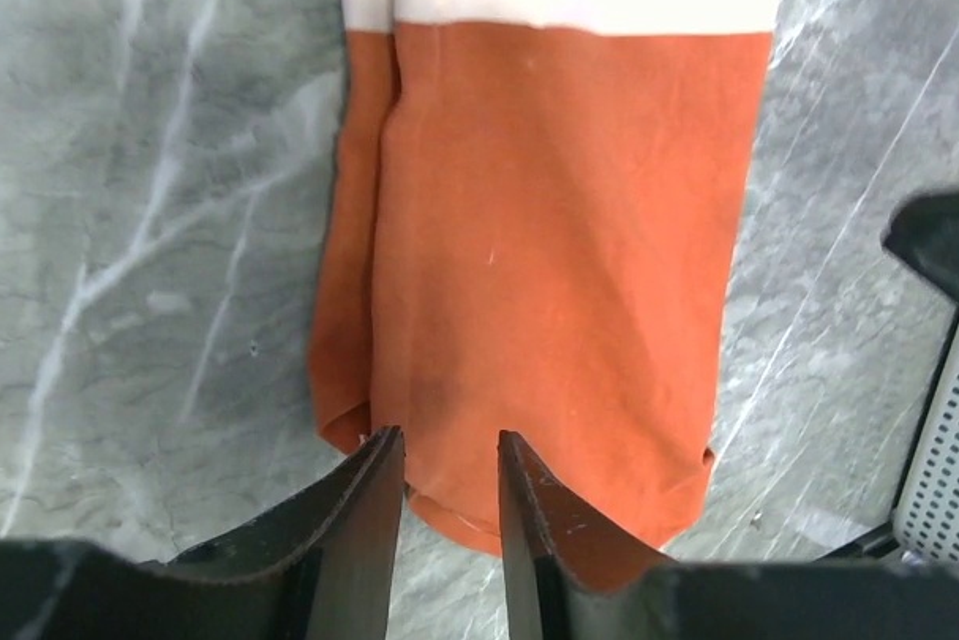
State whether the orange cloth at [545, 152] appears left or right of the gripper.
Right!
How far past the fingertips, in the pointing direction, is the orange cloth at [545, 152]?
Around 76 millimeters to go.
